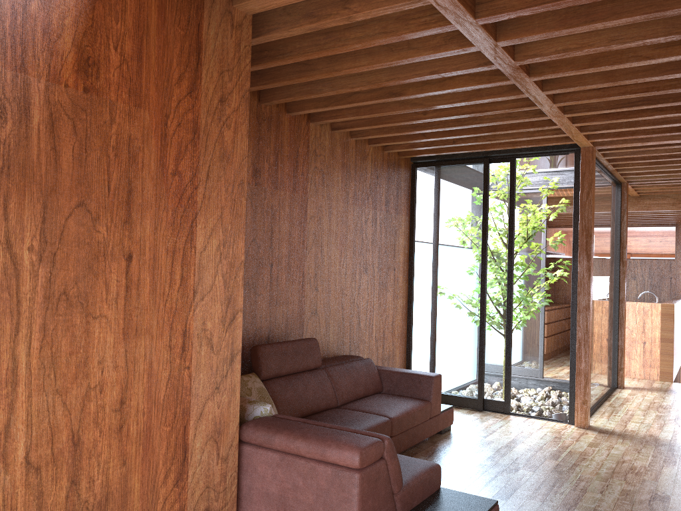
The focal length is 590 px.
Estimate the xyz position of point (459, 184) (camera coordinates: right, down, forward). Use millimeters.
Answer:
(1015, -687, 5458)

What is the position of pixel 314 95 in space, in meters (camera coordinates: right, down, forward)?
(-0.22, -1.00, 3.62)

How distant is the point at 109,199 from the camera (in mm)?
1934

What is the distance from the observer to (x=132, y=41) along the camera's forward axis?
2000 millimetres

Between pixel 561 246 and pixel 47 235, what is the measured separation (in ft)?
31.6

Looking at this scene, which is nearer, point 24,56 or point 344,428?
point 24,56

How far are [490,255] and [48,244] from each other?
4178 mm

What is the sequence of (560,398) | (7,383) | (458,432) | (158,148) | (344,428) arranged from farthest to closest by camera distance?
(560,398), (458,432), (344,428), (158,148), (7,383)

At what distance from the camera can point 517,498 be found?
324 cm

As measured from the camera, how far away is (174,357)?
7.14 ft

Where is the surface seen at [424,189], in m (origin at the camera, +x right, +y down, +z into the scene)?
(0.71, -0.66, 5.64)

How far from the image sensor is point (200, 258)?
228cm

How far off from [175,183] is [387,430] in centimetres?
221

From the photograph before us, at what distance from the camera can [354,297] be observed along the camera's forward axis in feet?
15.9

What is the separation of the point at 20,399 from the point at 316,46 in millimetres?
2041

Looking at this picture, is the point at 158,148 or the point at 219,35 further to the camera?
the point at 219,35

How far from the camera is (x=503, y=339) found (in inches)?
206

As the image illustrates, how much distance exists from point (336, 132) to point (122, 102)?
274 centimetres

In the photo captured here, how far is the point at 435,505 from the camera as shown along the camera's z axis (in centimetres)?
265

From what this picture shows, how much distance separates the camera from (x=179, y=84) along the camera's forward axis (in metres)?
2.18

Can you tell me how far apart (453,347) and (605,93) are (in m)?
2.70

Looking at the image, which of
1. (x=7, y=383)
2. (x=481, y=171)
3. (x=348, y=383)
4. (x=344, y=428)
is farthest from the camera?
(x=481, y=171)
